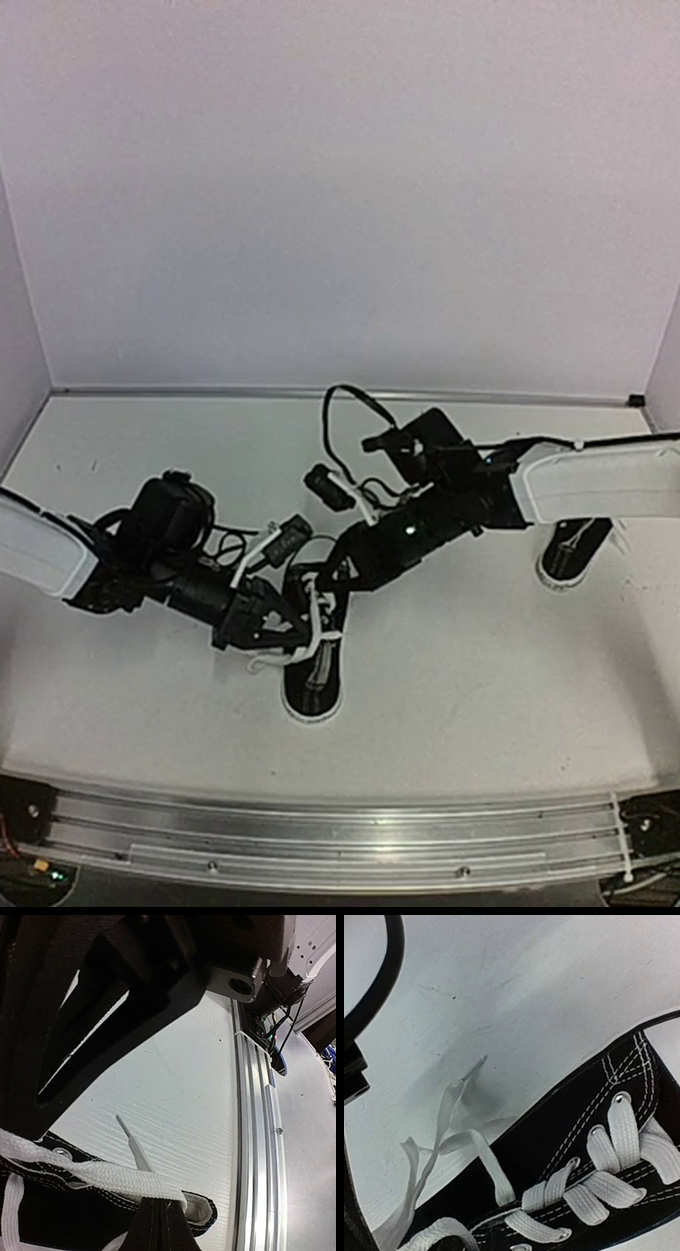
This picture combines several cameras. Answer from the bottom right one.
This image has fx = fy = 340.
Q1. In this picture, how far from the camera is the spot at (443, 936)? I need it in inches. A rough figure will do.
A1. 10 in

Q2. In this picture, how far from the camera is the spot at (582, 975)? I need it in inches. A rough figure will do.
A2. 8 in

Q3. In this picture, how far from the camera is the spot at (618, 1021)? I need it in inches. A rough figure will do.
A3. 7 in

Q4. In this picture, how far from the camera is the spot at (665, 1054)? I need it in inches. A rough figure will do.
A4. 5 in

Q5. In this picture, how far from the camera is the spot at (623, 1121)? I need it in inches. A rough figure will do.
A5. 5 in

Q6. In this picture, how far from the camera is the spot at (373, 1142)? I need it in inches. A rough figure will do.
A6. 10 in

